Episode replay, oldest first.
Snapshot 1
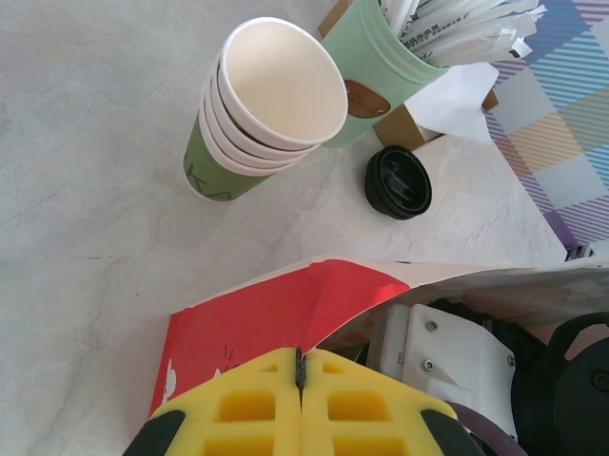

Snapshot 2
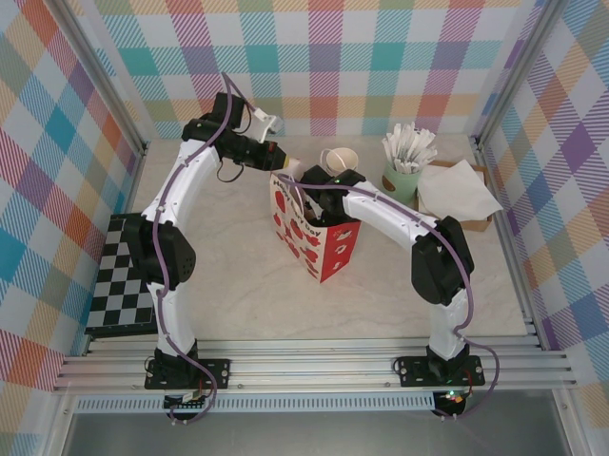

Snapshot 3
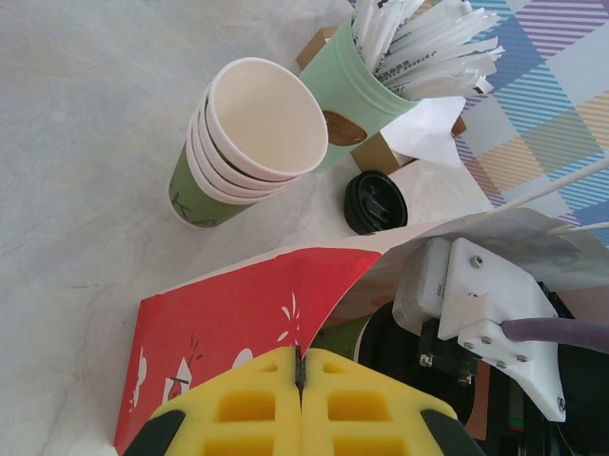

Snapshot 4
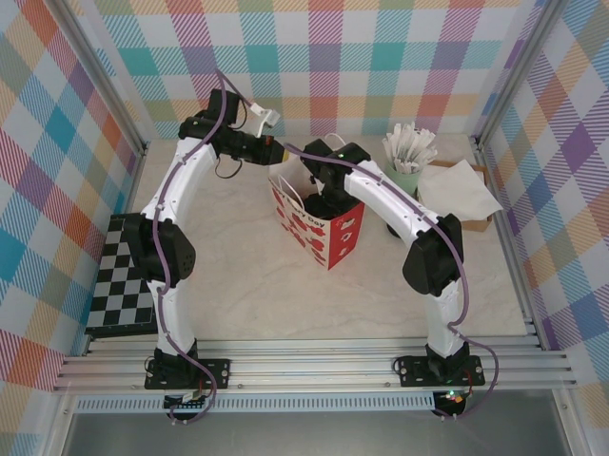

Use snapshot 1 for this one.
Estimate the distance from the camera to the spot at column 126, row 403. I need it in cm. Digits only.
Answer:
27.8
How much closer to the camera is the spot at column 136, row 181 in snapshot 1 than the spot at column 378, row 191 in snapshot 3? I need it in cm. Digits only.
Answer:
15.9
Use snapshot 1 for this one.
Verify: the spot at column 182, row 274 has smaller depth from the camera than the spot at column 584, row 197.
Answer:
Yes.
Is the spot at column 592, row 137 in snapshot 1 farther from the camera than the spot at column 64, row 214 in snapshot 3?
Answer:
Yes.
